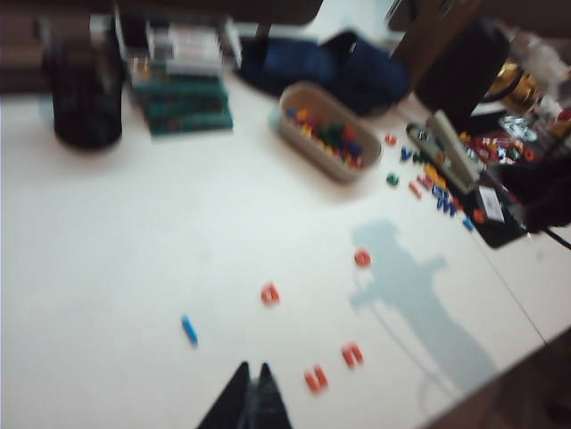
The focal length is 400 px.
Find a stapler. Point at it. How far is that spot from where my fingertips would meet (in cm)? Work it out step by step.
Where the fingertips would meet: at (253, 378), depth: about 9.5 cm
Stapler: at (437, 140), depth: about 78.8 cm
Ahead = object depth - fingertip depth = 78.8 - 9.5 = 69.3 cm
Right of the fingertips: about 28.9 cm
Down from the fingertips: about -18.3 cm
Total distance = sqrt(ahead^2 + right^2 + down^2) = sqrt(69.3^2 + 28.9^2 + (-18.3)^2) = 77.3 cm
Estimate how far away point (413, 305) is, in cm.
59.0
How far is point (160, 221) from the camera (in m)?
0.53
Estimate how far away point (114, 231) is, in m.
0.50
